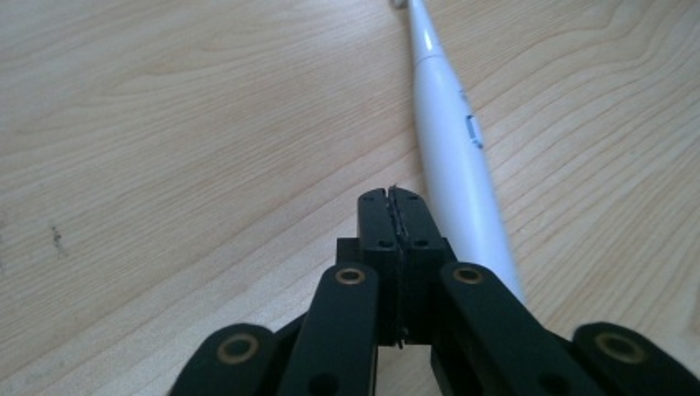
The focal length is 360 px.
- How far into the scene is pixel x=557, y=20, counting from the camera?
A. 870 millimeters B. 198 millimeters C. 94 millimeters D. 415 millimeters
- B. 198 millimeters
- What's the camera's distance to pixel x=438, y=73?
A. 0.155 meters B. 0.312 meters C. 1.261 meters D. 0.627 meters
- A. 0.155 meters
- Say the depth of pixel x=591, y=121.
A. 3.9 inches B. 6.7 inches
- B. 6.7 inches
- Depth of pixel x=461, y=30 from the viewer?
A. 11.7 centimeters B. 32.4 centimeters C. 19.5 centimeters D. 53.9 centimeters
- C. 19.5 centimeters
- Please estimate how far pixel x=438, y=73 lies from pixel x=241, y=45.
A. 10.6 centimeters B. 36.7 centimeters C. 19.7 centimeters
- A. 10.6 centimeters
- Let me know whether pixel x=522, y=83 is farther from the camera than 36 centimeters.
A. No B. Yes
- A. No
